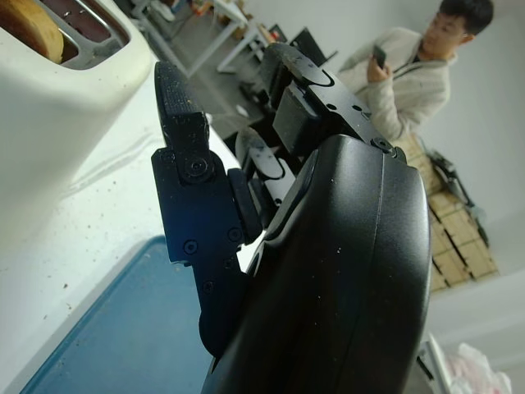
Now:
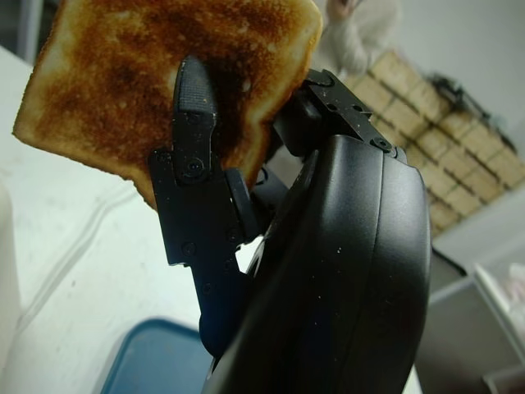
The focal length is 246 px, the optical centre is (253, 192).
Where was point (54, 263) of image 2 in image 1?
[101, 159]
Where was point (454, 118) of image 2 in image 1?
[441, 197]
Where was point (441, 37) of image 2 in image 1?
[450, 124]
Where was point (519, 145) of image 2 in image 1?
[492, 241]
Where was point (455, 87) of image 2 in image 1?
[449, 169]
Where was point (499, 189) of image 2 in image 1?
[464, 275]
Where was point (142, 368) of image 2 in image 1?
[153, 274]
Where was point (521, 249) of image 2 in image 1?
[470, 339]
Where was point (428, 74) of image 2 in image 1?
[429, 150]
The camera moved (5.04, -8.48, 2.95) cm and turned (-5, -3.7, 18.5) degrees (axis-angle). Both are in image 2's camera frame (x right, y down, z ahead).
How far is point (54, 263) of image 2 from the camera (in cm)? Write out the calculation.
Match in image 1: (101, 159)
Lens distortion: small
Corrected for the turn = (101, 159) rotated by (5, 3.7, -18.5) degrees = (115, 185)
Shift in y = 185 − 263 = -78 px
Pixels from centre = 185 − 192 = -7 px
Depth = (focal length × move down − pixels from centre × move ahead) / shift = (246 × (-8.48) − (-7) × 2.95) / (-78) = (-2086.08 − (-20.65)) / (-78) = -2065.43 / (-78) = 26.5 cm
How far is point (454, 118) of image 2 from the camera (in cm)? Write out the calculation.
Match in image 1: (441, 197)
Lens distortion: small
Corrected for the turn = (441, 197) rotated by (5, 3.7, -18.5) degrees = (458, 109)
Shift in y = 109 − 118 = -9 px, too small to triangulate
Depth ≈ 223.9 cm
